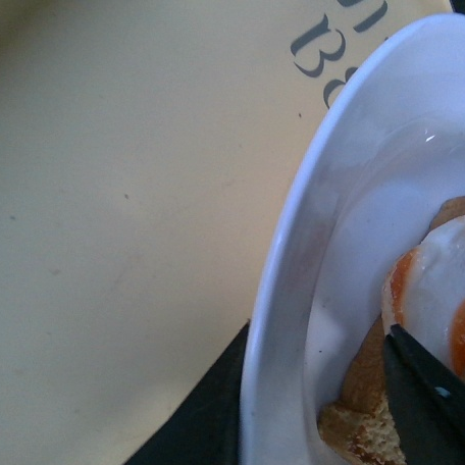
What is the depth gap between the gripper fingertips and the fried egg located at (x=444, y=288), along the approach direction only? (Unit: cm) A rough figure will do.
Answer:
3 cm or so.
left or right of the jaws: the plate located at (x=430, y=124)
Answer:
From what I can see, right.
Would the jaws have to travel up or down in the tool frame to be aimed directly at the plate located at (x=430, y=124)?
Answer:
It's up.
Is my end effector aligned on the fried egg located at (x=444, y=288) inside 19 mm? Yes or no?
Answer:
no
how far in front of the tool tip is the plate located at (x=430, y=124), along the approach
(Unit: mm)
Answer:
Around 60 mm forward.
